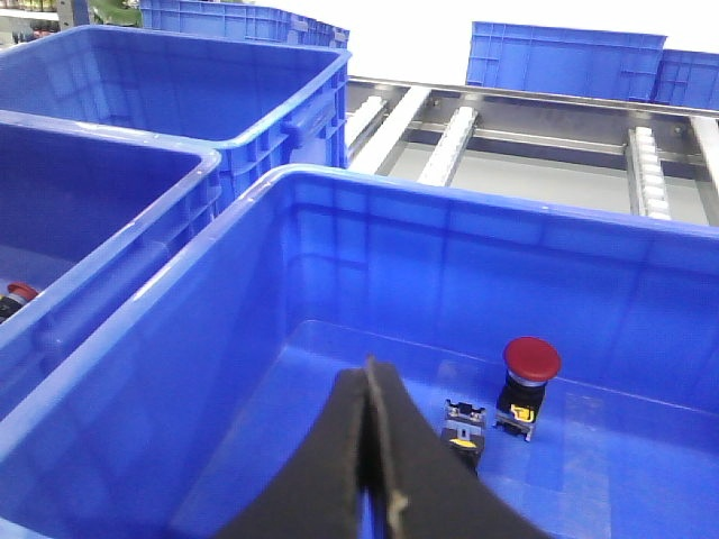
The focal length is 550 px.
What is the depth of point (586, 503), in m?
0.365
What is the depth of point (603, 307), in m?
0.399
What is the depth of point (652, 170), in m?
0.762
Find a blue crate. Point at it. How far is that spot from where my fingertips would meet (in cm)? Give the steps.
Where the fingertips would meet: at (367, 407), depth ~ 11.7 cm
Blue crate: at (515, 56), depth ~ 109.9 cm
Forward = object depth - fingertip depth = 109.9 - 11.7 = 98.2 cm
Right of the fingertips ~ 29.9 cm
Down from the fingertips ~ -43.1 cm
Distance = sqrt(forward**2 + right**2 + down**2) = sqrt(98.2**2 + 29.9**2 + (-43.1)**2) = 111.3 cm
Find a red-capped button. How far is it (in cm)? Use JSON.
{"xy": [533, 358], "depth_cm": 37.5}
